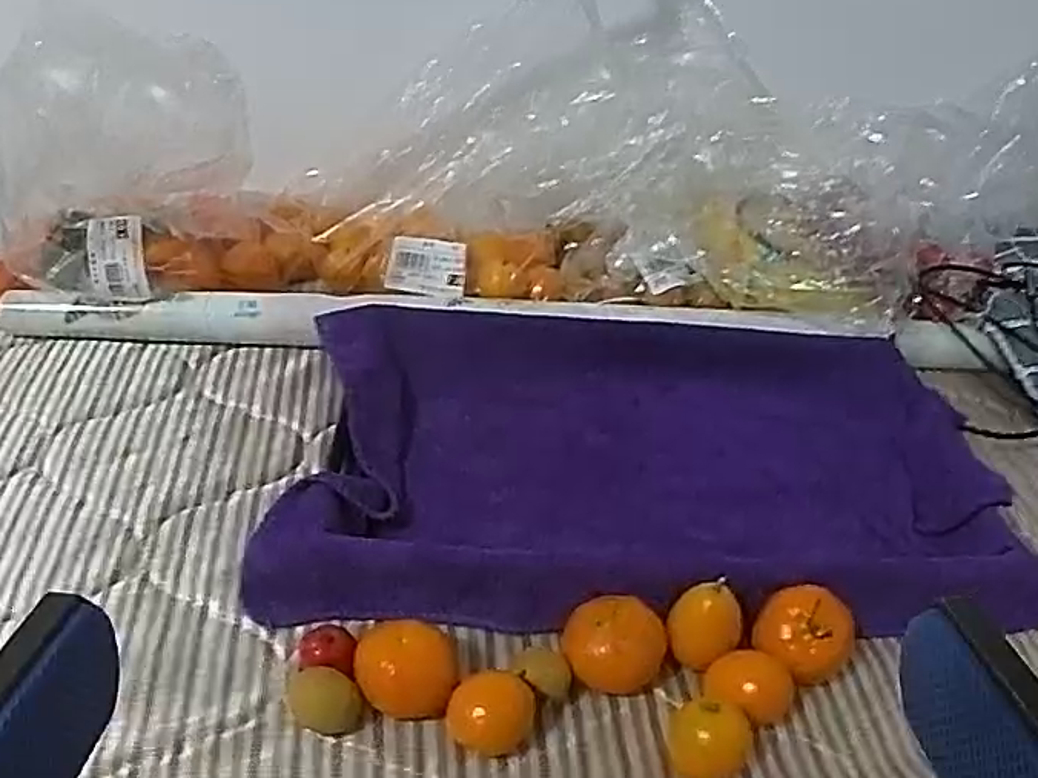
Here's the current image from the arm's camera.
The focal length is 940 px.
Q: Edge to edge, how wide is the oval orange fruit seen at (403, 663)?
A: 8 mm
B: 18 mm
C: 40 mm
A: C
Q: How far is the red fruit seen at (326, 643) from me, looking through this camera?
A: 362 mm
B: 84 mm
C: 174 mm
A: A
Q: In this picture, how far from the camera is the oval orange fruit seen at (403, 663)?
A: 345 mm
B: 160 mm
C: 745 mm
D: 1611 mm
A: A
